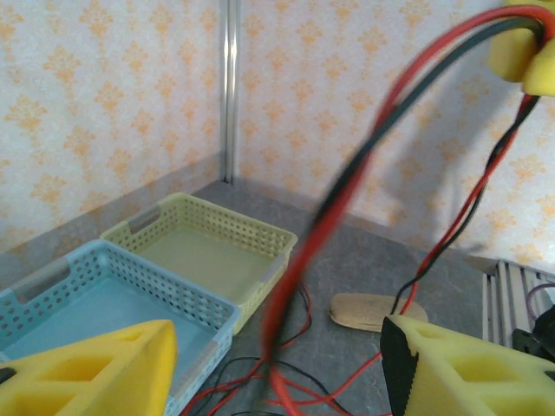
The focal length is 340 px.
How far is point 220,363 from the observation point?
1.611 ft

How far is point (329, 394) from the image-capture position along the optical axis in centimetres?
46.5

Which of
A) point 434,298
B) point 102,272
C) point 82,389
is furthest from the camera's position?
point 434,298

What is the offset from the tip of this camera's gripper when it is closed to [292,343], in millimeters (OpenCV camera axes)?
(29, 176, 438)

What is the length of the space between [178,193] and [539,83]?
2.222 ft

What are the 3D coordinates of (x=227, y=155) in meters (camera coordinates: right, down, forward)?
(-0.130, -0.152, 0.972)

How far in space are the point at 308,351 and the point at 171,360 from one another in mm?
470

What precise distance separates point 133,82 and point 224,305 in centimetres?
45.3

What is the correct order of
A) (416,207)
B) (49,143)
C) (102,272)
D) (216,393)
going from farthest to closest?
(416,207), (102,272), (49,143), (216,393)

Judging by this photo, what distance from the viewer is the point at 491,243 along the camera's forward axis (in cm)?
76.5

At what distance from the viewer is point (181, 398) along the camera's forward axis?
0.41 metres

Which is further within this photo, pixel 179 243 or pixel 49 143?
pixel 179 243

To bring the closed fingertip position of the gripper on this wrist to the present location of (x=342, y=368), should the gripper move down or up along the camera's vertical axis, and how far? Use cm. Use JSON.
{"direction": "down", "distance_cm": 20.2}

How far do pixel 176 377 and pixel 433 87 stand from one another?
0.70 meters

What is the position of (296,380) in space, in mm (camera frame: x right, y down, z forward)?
(32, 242, 480)

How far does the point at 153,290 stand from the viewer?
1.822 ft

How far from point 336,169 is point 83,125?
56.6cm

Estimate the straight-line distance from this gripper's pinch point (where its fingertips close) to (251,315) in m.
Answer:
0.50

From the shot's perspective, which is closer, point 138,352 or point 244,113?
point 138,352

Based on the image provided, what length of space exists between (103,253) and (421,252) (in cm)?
65.2

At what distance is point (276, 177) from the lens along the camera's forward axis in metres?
0.96

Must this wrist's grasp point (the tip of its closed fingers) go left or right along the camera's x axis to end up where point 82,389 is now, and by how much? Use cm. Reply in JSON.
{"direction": "left", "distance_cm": 3.6}

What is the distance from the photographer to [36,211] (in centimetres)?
55.4

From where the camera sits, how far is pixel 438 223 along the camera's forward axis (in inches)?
31.59

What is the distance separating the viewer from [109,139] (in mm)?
636

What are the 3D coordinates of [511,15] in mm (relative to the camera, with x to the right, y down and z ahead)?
(91, -74, 130)
